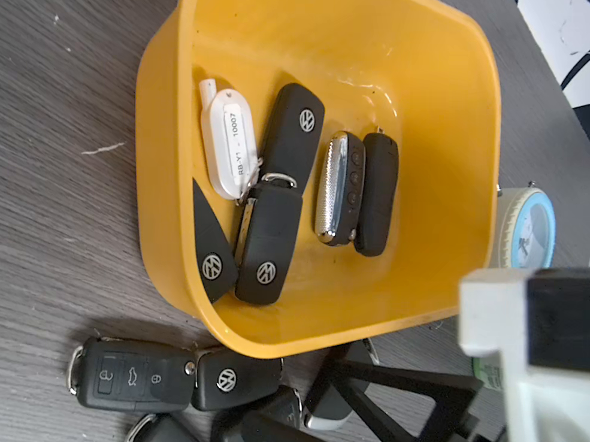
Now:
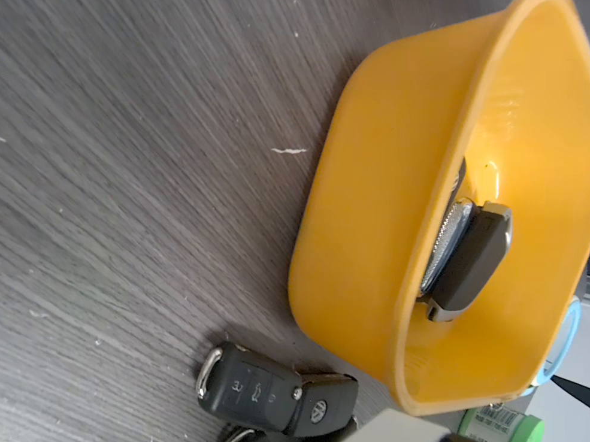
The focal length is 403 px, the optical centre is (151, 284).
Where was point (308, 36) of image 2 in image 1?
[84, 45]
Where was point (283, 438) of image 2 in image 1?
[199, 414]
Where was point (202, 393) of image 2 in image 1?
[73, 391]
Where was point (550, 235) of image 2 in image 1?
[457, 136]
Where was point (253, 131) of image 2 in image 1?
[52, 144]
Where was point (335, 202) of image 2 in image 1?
[146, 181]
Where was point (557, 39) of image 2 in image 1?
out of view
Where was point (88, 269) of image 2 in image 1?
out of view
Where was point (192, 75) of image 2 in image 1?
out of view
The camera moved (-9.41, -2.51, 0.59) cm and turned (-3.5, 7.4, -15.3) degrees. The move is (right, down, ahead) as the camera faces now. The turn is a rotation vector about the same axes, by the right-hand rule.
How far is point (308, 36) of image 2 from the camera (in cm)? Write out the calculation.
Same point in image 1: (84, 45)
Lens distortion: small, but non-square pixels can throw off triangulation
Depth ≈ 17.6 cm
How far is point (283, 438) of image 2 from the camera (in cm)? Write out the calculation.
Same point in image 1: (199, 414)
Lens distortion: small, but non-square pixels can throw off triangulation
Depth ≈ 23.6 cm
